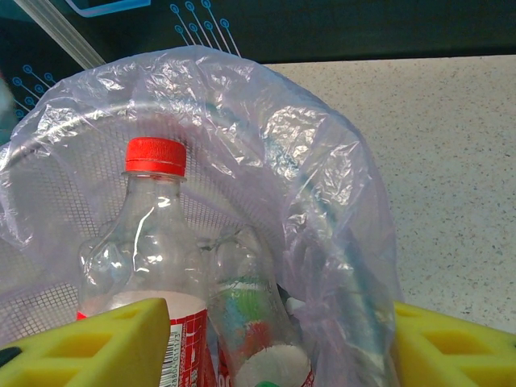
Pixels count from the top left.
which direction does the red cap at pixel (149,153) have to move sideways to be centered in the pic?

Right.

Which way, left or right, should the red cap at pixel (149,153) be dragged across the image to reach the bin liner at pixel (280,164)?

Right.

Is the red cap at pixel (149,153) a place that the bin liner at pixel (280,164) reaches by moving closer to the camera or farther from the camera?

Farther.

